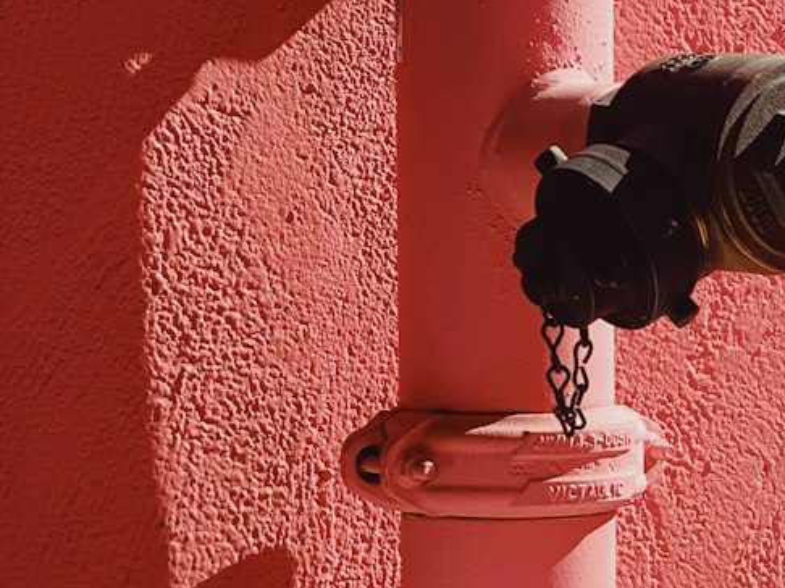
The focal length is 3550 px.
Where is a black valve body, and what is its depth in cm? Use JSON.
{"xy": [692, 186], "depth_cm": 174.1}
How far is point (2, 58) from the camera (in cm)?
183.2
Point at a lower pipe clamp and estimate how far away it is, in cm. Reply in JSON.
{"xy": [501, 466], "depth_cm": 183.6}
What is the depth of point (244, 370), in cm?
192.1
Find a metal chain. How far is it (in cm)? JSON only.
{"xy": [567, 373], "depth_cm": 180.9}
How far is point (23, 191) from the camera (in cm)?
183.5
